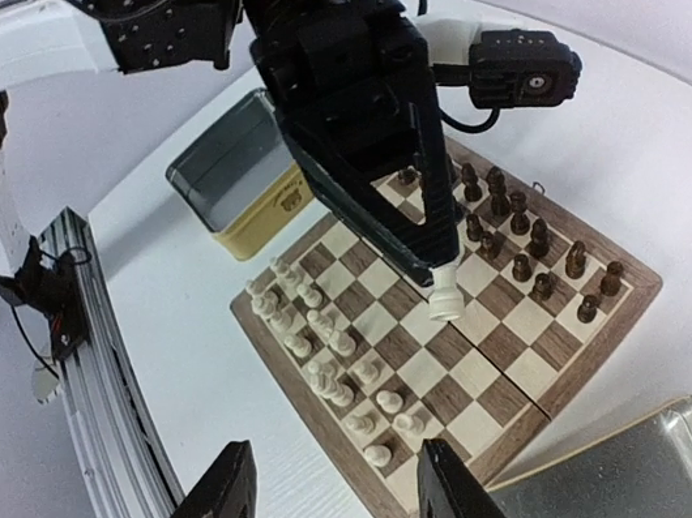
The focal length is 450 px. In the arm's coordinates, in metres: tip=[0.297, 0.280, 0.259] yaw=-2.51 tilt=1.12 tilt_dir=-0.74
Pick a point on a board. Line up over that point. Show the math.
Board: at (486, 376)
Going straight down, the gripper lands at: (469, 487)
Error right in the image ~ 0.025 m
Error up in the image ~ 0.081 m
Image right, in the arm's axes = (cos(yaw), sin(yaw)) = (cos(-2.51), sin(-2.51)) = (-0.807, -0.590)
Image up, in the arm's axes = (-sin(yaw), cos(yaw)) = (0.590, -0.807)
Move = error right * image right + error up * image up = 0.025 * (-0.807, -0.590) + 0.081 * (0.590, -0.807) = (0.028, -0.080) m
New position = tip + move = (0.297, 0.280) + (0.028, -0.080) = (0.325, 0.200) m
Length of the move = sqrt(0.028**2 + (-0.080)**2) = 0.085 m
Lined up already (within 0.02 m)? 0.085 >= 0.02, so no
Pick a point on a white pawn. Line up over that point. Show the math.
White pawn: at (379, 454)
Going straight down, the gripper lands at: (469, 487)
Error right in the image ~ -0.061 m
Error up in the image ~ 0.031 m
Image right, in the arm's axes = (cos(yaw), sin(yaw)) = (cos(-2.51), sin(-2.51)) = (-0.807, -0.590)
Image up, in the arm's axes = (-sin(yaw), cos(yaw)) = (0.590, -0.807)
Move = error right * image right + error up * image up = -0.061 * (-0.807, -0.590) + 0.031 * (0.590, -0.807) = (0.068, 0.011) m
New position = tip + move = (0.297, 0.280) + (0.068, 0.011) = (0.365, 0.291) m
Length of the move = sqrt(0.068**2 + 0.011**2) = 0.069 m
Lined up already (within 0.02 m)? 0.069 >= 0.02, so no
